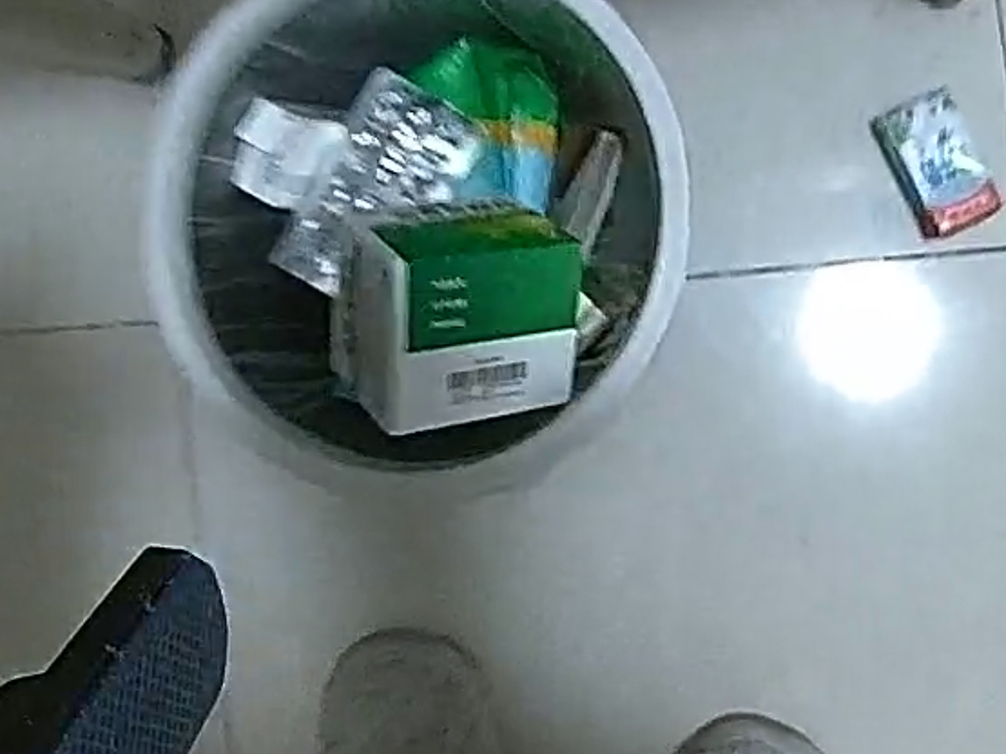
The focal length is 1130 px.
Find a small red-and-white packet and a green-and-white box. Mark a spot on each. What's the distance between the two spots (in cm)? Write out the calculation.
Small red-and-white packet: at (938, 162), depth ≈ 72.8 cm
Green-and-white box: at (472, 319), depth ≈ 48.3 cm
Gap across the image ≈ 27.6 cm
Depth gap = 72.8 − 48.3 = 24.5 cm
Distance = √(gap across the image² + depth gap²) = √(27.6² + 24.5²) = 36.9 cm
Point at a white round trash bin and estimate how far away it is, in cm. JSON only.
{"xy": [191, 316], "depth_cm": 50.1}
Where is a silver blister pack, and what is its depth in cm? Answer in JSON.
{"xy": [381, 171], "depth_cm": 54.3}
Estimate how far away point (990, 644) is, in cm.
73.1
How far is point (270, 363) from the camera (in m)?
0.534
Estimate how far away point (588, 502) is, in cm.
73.4
